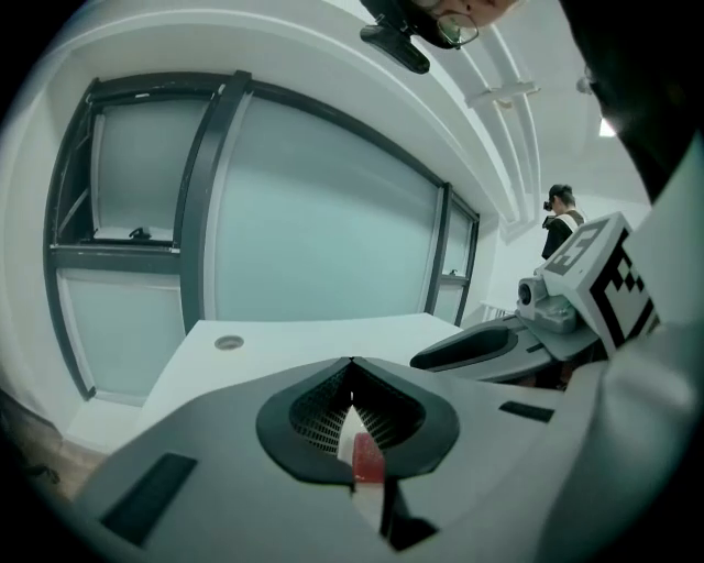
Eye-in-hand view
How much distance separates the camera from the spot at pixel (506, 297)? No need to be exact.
About 82in
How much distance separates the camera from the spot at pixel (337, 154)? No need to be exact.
About 31in
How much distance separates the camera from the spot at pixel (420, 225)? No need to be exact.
About 48in
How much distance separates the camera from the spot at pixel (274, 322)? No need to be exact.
About 17in
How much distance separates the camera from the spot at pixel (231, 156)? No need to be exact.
About 21in
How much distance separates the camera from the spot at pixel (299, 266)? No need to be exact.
About 32in
